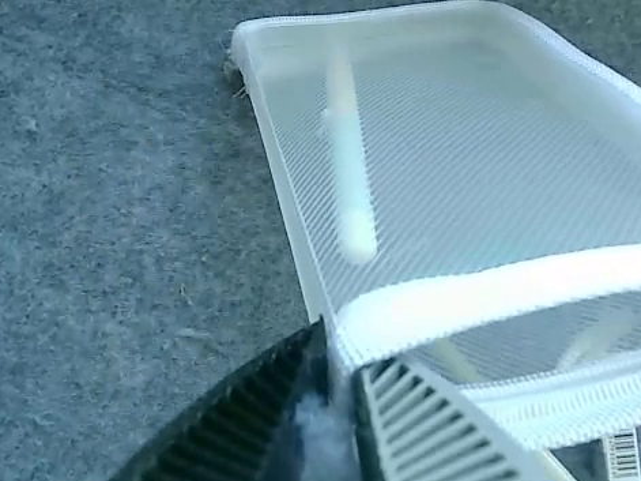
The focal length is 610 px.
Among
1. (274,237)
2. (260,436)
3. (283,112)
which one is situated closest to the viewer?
(260,436)

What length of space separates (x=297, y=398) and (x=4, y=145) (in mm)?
236

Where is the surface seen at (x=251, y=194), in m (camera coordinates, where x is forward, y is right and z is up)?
(0.284, -0.032, 0.021)

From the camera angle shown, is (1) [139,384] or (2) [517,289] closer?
(2) [517,289]

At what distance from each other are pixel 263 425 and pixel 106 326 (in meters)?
0.20

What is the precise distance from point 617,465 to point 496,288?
202 millimetres

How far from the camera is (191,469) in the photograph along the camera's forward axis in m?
0.09

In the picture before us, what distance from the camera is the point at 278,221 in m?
0.28

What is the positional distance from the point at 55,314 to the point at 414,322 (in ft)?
0.71

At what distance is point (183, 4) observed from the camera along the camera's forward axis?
0.29m

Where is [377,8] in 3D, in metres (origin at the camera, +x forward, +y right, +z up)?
(0.293, 0.027, 0.109)

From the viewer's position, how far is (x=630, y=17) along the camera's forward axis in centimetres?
29.4

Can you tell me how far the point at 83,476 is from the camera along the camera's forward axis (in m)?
0.27

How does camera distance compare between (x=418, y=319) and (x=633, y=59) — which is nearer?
(x=418, y=319)

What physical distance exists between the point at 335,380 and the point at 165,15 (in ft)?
0.76

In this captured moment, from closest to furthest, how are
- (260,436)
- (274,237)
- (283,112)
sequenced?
(260,436), (283,112), (274,237)

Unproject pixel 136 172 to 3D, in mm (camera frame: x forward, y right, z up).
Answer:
(285, -83, 31)

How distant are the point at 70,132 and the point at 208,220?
0.07m

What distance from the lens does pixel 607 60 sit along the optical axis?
291 mm

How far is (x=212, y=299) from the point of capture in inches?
10.97

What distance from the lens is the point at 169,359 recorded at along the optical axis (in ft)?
0.91

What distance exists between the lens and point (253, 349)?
276mm

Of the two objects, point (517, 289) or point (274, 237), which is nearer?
point (517, 289)
